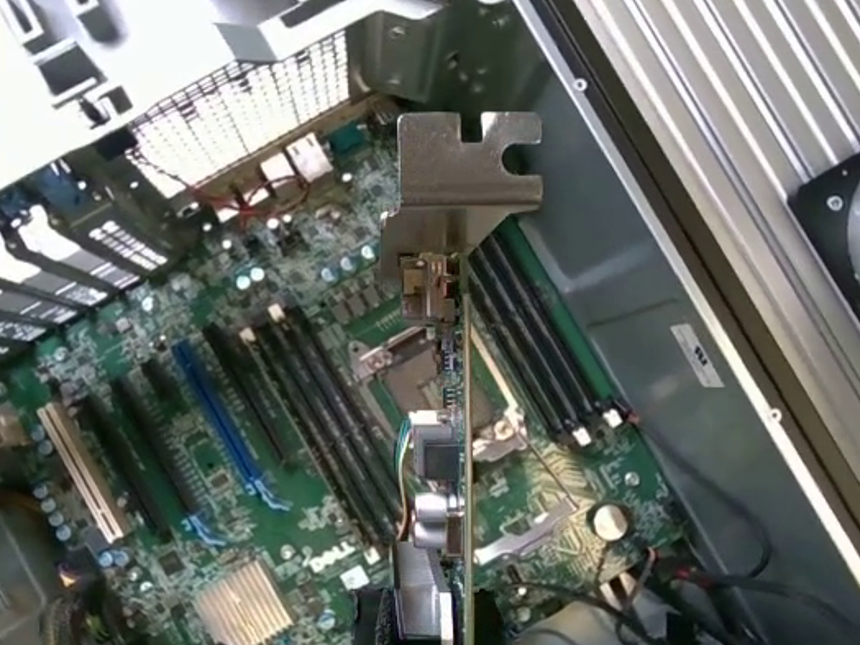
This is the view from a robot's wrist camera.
1. Quick one: depth of the motherboard at pixel x=212, y=419 in metres? Round it.
The depth is 0.37 m.
2. Quick check: width of the processor chip at pixel x=240, y=608 in metres? Round it.
Best guess: 0.04 m.
